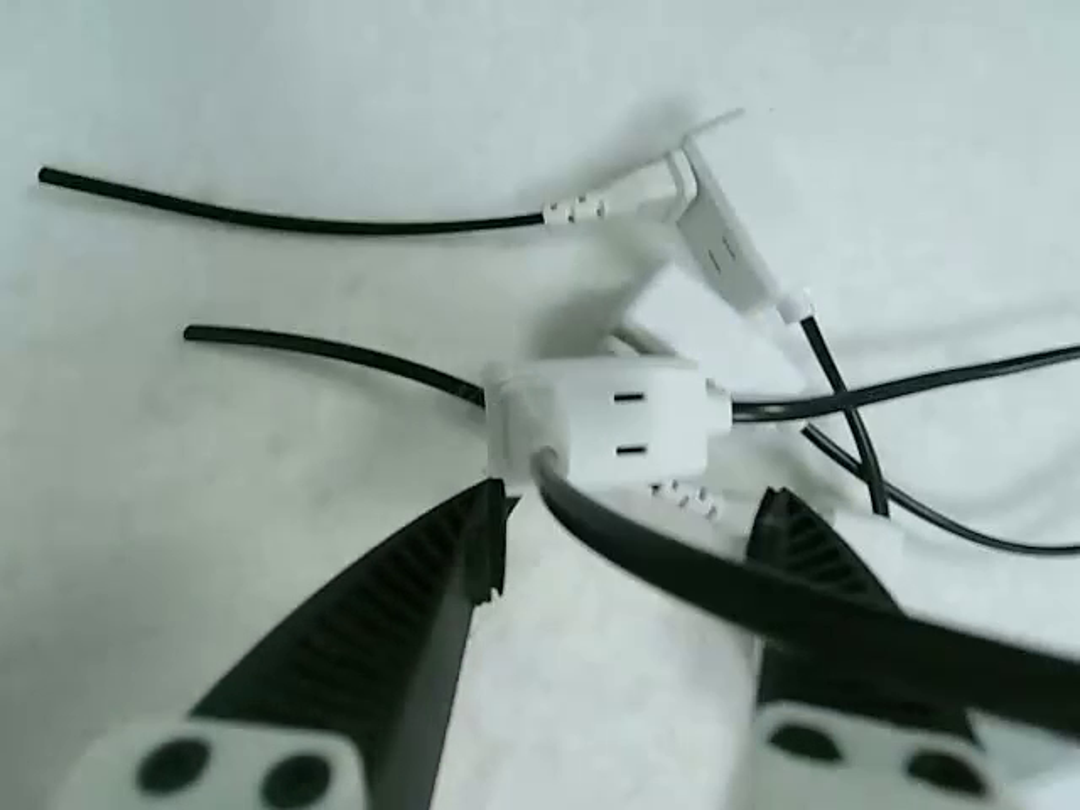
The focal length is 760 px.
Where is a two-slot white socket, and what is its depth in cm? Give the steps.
Position in the image: (616, 422)
Edge pixels: (607, 356), (612, 486)
Apparent span = √((612 − 607)² + (486 − 356)²) = 130 px
Actual span ≈ 3.0 cm
Distance = focal length × actual span / apparent span = 760 × 3.0 / 130 = 17.5 cm
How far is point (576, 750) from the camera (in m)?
0.200
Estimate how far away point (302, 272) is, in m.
0.209
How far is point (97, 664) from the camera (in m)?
0.189
